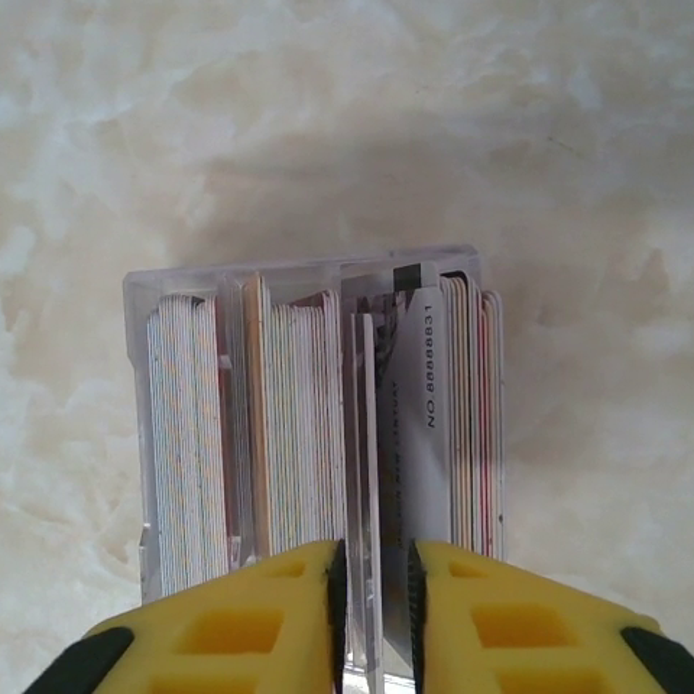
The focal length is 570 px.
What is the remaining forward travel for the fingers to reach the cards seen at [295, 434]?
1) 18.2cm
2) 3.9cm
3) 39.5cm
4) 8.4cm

2

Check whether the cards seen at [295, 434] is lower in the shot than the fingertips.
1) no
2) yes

1

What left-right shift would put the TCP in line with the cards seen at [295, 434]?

Left 1.8cm.

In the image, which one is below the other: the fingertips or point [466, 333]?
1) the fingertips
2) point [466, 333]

1

